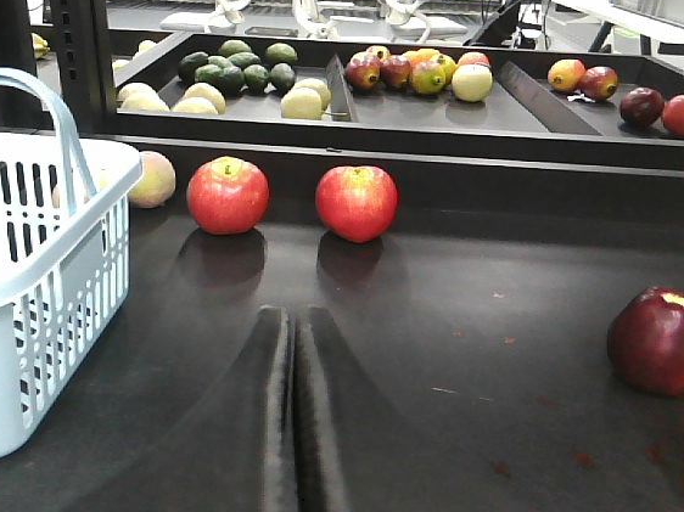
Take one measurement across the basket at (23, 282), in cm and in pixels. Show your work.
Actual size ≈ 25.4 cm
Edges: (23, 73), (23, 444)
Size in pixels = 444 - 73 = 371 px
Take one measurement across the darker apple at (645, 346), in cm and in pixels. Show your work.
Actual size ≈ 8.2 cm
Edges: (645, 290), (645, 390)
Size in pixels = 390 - 290 = 100 px
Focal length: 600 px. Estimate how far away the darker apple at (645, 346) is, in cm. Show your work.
Depth = focal length × actual size / size in pixels = 600 × 8.2 / 100 = 49.2 cm
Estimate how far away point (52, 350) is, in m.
0.443
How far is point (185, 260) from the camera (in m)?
0.676
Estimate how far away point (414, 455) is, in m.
0.070
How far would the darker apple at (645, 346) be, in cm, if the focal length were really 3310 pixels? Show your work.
Depth = focal length × actual size / size in pixels = 3310 × 8.2 / 100 = 271.4 cm
